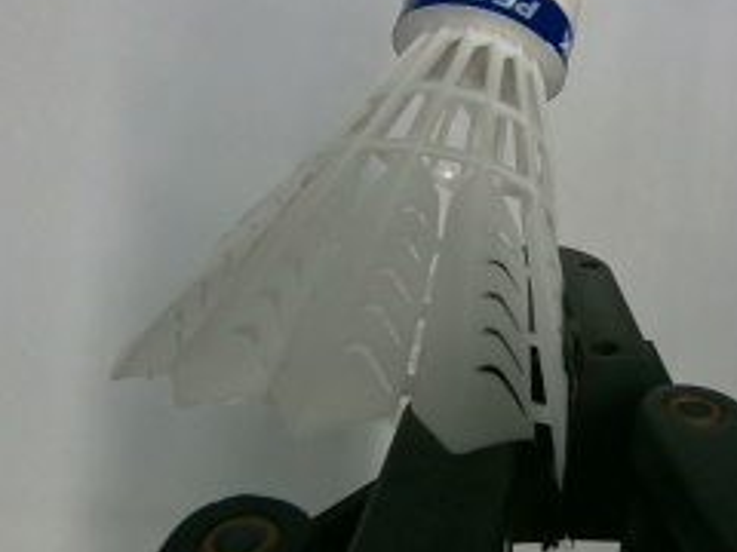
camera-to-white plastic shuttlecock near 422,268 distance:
3.3 inches
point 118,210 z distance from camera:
9.7 inches
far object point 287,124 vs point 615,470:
Point 287,124
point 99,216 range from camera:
9.7 inches
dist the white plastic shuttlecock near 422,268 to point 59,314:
7.9 inches
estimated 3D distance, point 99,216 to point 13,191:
1.2 inches
